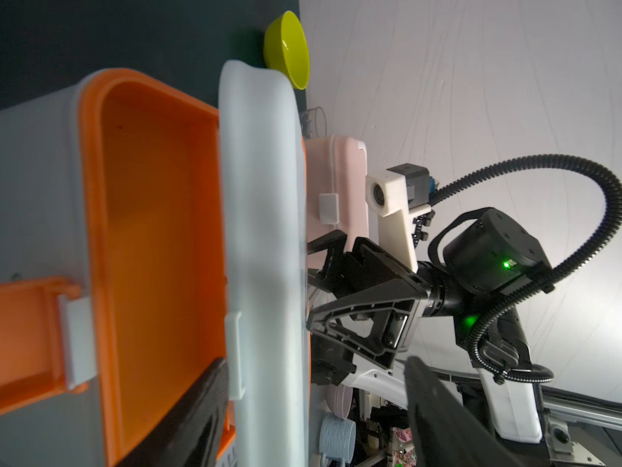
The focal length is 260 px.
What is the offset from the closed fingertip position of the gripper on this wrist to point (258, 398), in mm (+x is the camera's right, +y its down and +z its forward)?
(-23, 14, 12)

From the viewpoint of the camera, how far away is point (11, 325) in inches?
3.86

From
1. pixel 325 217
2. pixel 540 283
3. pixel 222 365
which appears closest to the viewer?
pixel 222 365

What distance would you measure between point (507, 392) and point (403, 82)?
1.866 feet

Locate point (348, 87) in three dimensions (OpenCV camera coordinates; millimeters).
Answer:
(91, -333, 628)

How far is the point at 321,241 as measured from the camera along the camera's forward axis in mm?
267

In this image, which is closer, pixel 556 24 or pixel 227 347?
pixel 227 347

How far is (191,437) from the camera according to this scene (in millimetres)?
70

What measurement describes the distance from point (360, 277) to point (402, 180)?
9.6 cm

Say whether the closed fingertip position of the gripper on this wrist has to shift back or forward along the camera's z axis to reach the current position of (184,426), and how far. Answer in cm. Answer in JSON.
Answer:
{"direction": "back", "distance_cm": 3.0}

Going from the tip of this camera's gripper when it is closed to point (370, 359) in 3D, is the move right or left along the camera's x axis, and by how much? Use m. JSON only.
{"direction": "right", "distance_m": 0.042}

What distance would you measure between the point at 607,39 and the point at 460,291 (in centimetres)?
58.2

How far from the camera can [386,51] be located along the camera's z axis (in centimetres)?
57.9

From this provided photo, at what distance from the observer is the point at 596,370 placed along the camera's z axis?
566mm

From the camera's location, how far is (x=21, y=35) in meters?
0.18

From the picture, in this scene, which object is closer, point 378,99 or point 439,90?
point 439,90

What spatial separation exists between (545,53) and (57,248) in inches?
29.35

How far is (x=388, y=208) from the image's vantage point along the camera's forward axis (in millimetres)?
204

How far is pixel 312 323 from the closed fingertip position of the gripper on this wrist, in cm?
10.2

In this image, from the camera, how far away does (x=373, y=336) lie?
20.3 centimetres

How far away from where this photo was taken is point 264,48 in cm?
43.4

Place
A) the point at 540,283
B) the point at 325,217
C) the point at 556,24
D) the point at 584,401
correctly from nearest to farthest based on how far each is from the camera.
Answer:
the point at 540,283, the point at 325,217, the point at 556,24, the point at 584,401

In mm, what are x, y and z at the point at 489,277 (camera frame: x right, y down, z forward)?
(150, 34, 218)

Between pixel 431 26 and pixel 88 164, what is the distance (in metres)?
0.67

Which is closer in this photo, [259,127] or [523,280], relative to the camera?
[259,127]

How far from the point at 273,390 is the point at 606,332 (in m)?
0.79

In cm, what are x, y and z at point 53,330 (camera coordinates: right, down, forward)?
(-10.1, 3.6, 10.5)
